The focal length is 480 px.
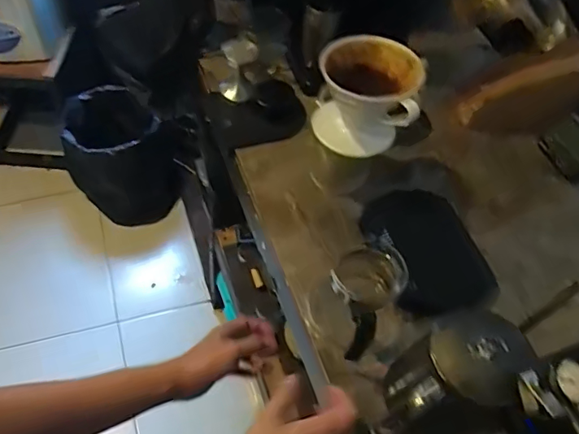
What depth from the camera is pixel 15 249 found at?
1581 millimetres

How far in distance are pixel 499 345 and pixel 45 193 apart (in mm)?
1647

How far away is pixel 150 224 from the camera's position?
1656mm

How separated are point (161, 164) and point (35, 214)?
0.492 metres

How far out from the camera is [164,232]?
1670 mm

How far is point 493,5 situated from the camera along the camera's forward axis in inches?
28.46

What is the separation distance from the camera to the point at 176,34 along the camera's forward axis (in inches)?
34.67

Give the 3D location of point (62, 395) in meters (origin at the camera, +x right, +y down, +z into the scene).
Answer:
(-0.219, 0.171, 0.424)

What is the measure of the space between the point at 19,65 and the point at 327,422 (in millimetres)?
1503

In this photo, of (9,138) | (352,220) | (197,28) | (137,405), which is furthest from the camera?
(9,138)

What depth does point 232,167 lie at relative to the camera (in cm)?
76.0

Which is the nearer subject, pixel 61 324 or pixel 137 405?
pixel 137 405

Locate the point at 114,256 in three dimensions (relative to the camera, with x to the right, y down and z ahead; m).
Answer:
(-0.624, 0.140, 1.632)

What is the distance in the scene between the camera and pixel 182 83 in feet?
3.178

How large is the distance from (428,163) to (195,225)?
1.068 m

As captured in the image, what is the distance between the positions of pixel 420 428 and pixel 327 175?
0.342m

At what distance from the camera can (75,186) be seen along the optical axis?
170.0 centimetres

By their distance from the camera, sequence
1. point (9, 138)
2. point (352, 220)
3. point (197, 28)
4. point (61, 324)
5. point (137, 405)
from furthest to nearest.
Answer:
point (9, 138) → point (61, 324) → point (197, 28) → point (352, 220) → point (137, 405)

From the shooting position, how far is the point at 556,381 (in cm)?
39.1

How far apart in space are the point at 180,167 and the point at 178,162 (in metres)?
0.023

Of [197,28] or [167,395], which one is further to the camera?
[197,28]

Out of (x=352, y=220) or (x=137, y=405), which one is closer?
(x=137, y=405)

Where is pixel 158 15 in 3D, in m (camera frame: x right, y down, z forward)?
(-0.233, -0.344, 0.853)
